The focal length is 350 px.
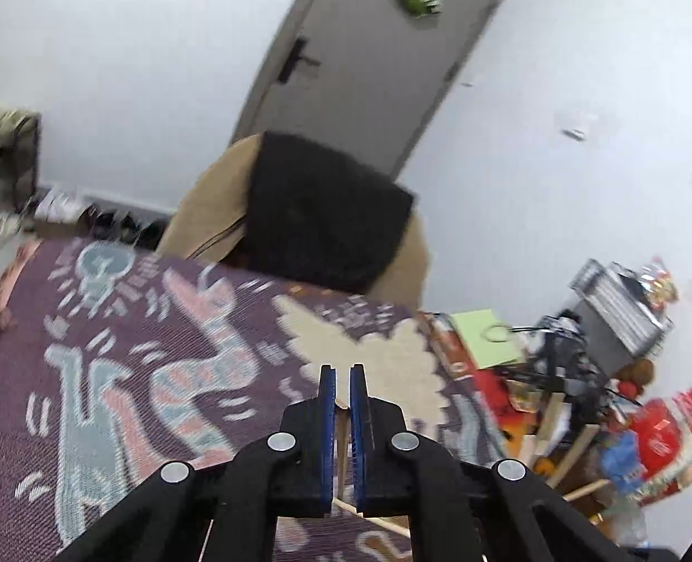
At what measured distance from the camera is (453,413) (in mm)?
460

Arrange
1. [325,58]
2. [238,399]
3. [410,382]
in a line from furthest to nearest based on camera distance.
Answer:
1. [325,58]
2. [410,382]
3. [238,399]

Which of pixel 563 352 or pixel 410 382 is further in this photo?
pixel 563 352

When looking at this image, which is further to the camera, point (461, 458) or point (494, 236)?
point (494, 236)

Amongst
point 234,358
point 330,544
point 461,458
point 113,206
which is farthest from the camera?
point 113,206

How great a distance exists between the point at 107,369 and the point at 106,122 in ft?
4.84

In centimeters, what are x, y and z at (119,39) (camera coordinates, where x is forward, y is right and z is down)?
(93.9, -94.4, -103.0)

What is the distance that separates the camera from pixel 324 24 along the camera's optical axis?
1186 mm

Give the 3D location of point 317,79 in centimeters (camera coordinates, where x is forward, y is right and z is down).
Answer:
(136.0, -12.4, -91.1)

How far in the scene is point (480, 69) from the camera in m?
1.33

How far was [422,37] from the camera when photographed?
1313 millimetres

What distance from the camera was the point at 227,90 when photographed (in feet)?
4.20

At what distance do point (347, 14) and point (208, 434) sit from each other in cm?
159.4

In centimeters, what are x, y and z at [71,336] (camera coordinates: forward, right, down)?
(27.0, -28.4, 5.6)

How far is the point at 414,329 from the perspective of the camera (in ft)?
1.92

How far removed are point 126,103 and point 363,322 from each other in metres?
1.45

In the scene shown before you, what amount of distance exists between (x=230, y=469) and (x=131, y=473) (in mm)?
241

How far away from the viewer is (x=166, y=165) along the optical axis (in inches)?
55.62

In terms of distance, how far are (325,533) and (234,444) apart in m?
0.12

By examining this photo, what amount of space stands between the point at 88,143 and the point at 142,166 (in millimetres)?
319

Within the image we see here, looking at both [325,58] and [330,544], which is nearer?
[330,544]

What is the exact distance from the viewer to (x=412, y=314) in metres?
0.63

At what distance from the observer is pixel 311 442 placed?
80 mm
